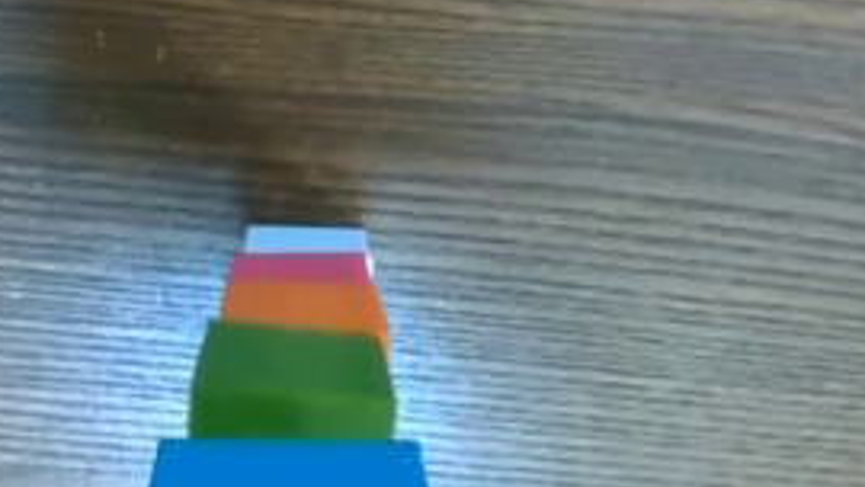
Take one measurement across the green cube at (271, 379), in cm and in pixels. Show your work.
Physical size ≈ 2.5 cm
Edge pixels: (197, 379), (389, 379)
Apparent size = 389 - 197 = 192 px
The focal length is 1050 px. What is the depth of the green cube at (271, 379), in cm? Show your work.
Distance from the camera = focal length · physical size / apparent size = 1050 · 2.5 / 192 = 13.7 cm
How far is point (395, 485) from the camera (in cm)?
10.1
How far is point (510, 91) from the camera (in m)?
0.222
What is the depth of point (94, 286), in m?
0.233
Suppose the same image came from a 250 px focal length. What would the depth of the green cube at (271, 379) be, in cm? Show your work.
Distance from the camera = focal length · physical size / apparent size = 250 · 2.5 / 192 = 3.3 cm
